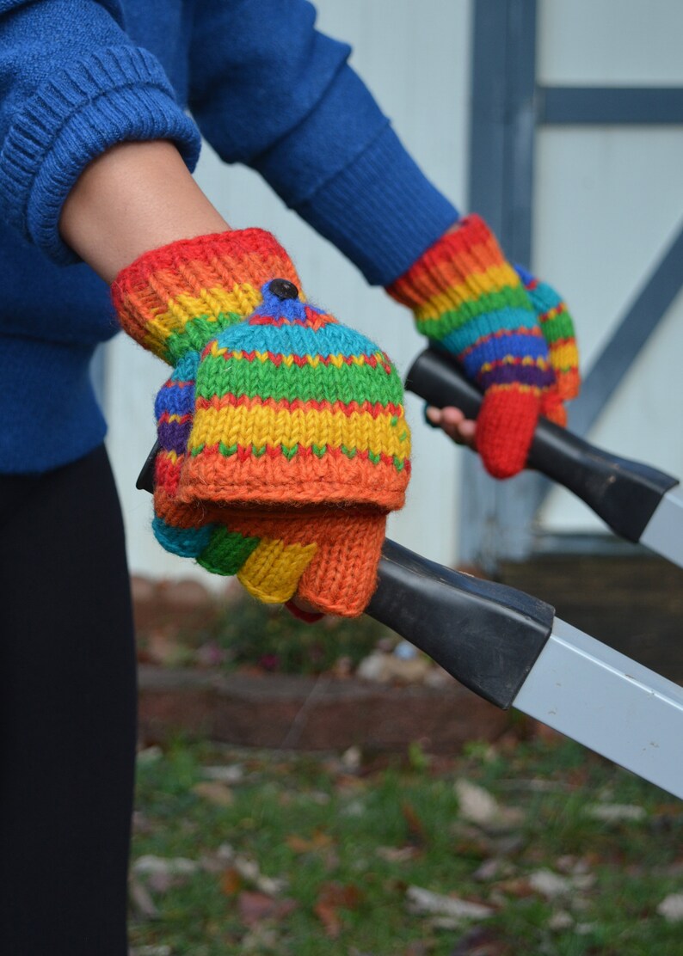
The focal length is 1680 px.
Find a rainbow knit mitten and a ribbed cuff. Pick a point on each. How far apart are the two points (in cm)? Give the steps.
Rainbow knit mitten: pixel (273, 437), depth: about 76.5 cm
Ribbed cuff: pixel (197, 288), depth: about 79.8 cm
Gap across the image: about 8.1 cm
Depth gap = 79.8 - 76.5 = 3.3 cm
Total distance = sqrt(gap across the image^2 + depth gap^2) = sqrt(8.1^2 + 3.3^2) = 8.7 cm
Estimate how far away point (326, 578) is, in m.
0.820
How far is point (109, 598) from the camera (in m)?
1.077
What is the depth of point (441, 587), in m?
0.861
